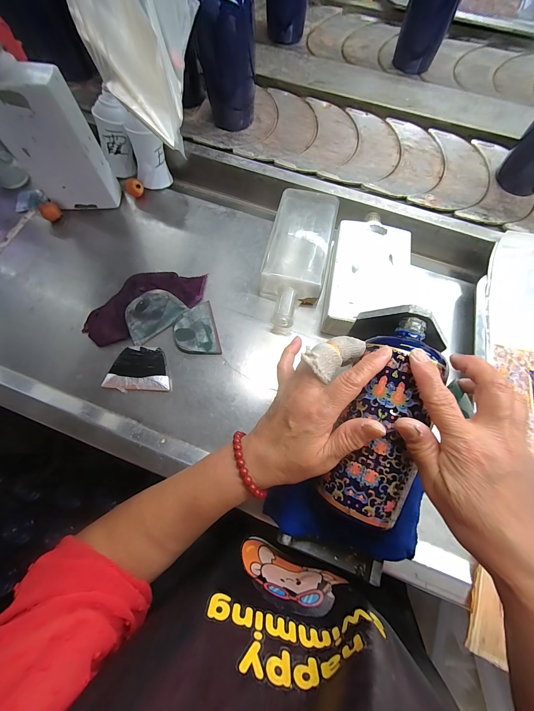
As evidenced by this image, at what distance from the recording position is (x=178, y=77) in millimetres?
364

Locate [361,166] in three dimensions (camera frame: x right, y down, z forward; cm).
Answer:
(16.2, -32.4, 48.5)

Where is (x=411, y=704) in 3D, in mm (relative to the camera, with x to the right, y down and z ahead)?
(97, 237, 192)

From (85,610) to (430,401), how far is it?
311 millimetres

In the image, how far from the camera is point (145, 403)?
1.230ft

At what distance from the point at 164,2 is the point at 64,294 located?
0.367 meters

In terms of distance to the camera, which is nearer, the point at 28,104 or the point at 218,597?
the point at 218,597

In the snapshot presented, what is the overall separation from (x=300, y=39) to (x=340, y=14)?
114 mm

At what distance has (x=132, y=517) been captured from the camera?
273 millimetres

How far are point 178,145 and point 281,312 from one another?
232 millimetres

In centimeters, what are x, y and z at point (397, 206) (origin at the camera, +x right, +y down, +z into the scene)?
(20.3, -23.2, 44.2)

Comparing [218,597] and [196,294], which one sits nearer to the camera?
[218,597]

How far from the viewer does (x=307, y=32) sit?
604 millimetres

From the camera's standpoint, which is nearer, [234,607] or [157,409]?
[234,607]

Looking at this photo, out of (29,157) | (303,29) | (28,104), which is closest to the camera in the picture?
(28,104)

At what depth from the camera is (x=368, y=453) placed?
0.784 feet

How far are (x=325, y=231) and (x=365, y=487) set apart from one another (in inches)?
13.50

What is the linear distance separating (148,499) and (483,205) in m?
0.633

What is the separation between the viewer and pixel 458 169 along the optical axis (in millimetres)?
485

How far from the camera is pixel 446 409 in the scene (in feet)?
0.681

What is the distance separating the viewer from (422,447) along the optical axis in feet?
0.701

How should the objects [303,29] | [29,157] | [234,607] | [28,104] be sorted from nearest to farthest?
[234,607]
[28,104]
[29,157]
[303,29]

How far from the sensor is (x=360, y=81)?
0.533 meters
